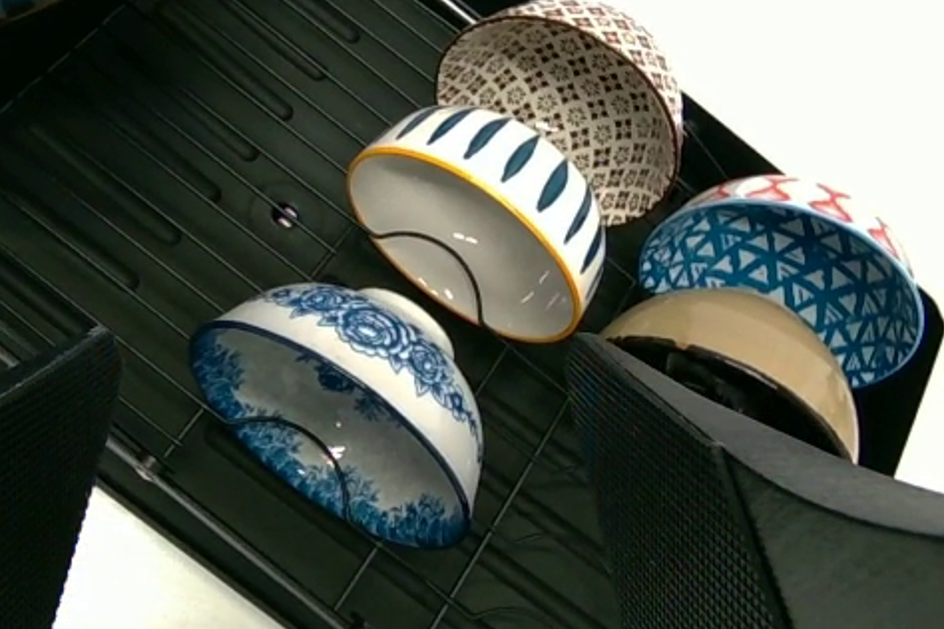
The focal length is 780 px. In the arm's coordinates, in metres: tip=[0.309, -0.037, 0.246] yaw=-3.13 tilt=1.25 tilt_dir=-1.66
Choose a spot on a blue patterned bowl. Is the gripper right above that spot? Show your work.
Blue patterned bowl: at (291, 383)
Where the gripper would land: (228, 456)
Error right in the picture ≈ 0.021 m
Error up in the picture ≈ 0.028 m
Picture right, in the arm's axes = (cos(yaw), sin(yaw)) = (cos(-3.13), sin(-3.13)) = (-1.000, -0.012)
Picture up, in the arm's axes = (-sin(yaw), cos(yaw)) = (0.012, -1.000)
Move = error right × picture right + error up × picture up = 0.021 × (-1.000, -0.012) + 0.028 × (0.012, -1.000) = (-0.021, -0.028) m
Goal = tip + move = (0.309, -0.037) + (-0.021, -0.028) = (0.288, -0.065) m
Distance to move = √((-0.021)² + (-0.028)²) = 0.035 m
Lined up (within 0.02 m)? 0.035 ≥ 0.02, so no
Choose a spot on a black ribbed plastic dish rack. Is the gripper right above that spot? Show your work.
Black ribbed plastic dish rack: at (120, 160)
Where the gripper would land: (228, 456)
Error right in the picture ≈ -0.060 m
Error up in the picture ≈ 0.134 m
Picture right, in the arm's axes = (cos(yaw), sin(yaw)) = (cos(-3.13), sin(-3.13)) = (-1.000, -0.012)
Picture up, in the arm's axes = (-sin(yaw), cos(yaw)) = (0.012, -1.000)
Move = error right × picture right + error up × picture up = -0.060 × (-1.000, -0.012) + 0.134 × (0.012, -1.000) = (0.062, -0.133) m
Goal = tip + move = (0.309, -0.037) + (0.062, -0.133) = (0.371, -0.170) m
Distance to move = √(0.062² + (-0.133)²) = 0.147 m
Lined up (within 0.02 m)? 0.147 ≥ 0.02, so no
